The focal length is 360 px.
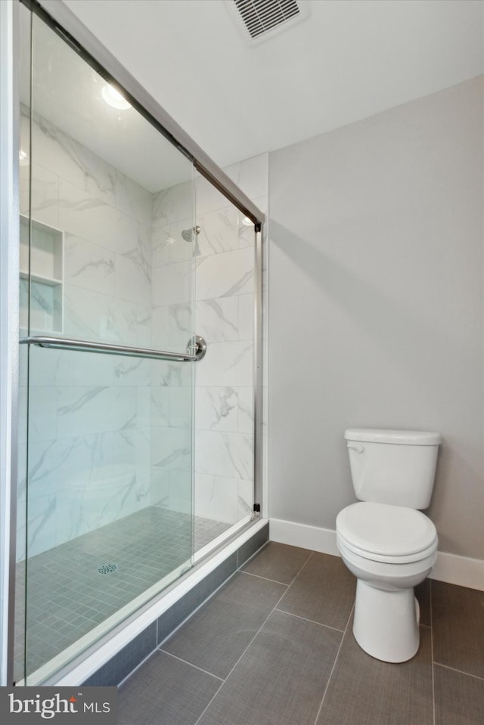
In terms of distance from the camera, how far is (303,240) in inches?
82.1

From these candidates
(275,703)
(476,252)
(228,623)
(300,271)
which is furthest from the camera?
(300,271)

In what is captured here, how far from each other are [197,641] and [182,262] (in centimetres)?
152

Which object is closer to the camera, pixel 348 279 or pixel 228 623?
pixel 228 623

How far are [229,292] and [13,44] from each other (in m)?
1.56

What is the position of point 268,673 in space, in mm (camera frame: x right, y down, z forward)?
(87, 1002, 1159)

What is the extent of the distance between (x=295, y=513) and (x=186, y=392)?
99 cm

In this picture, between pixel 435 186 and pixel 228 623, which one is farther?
pixel 435 186

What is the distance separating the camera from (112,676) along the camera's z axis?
3.50 feet

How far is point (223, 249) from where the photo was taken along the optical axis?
2371mm

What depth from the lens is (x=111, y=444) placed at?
5.23ft

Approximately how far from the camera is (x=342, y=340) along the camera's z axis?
1.95 meters

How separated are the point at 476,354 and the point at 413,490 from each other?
2.24ft

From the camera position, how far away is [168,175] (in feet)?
5.32

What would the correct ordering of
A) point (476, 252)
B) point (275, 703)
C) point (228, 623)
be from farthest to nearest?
point (476, 252) → point (228, 623) → point (275, 703)

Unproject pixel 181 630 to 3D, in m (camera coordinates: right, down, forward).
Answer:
(-0.22, 1.00, 1.34)

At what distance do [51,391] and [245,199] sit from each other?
1.48 meters

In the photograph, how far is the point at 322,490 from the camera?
199 cm

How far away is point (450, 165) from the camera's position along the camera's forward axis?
5.66 ft

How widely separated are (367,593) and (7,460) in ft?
4.09

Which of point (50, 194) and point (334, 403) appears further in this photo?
point (334, 403)

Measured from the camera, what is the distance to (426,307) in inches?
69.1

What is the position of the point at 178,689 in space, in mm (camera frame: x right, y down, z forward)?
(-191, 990, 1087)
